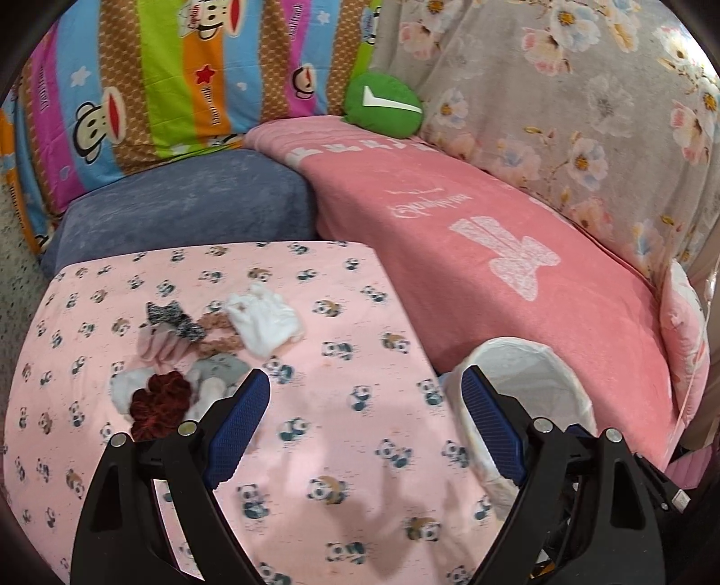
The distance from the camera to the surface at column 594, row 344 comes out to 0.363 m.
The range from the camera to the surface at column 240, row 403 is 0.091 m.
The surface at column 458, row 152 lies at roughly 1.007 m from the camera.
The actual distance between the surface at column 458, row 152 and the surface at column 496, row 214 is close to 0.549 m.
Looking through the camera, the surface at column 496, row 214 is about 0.627 m away.
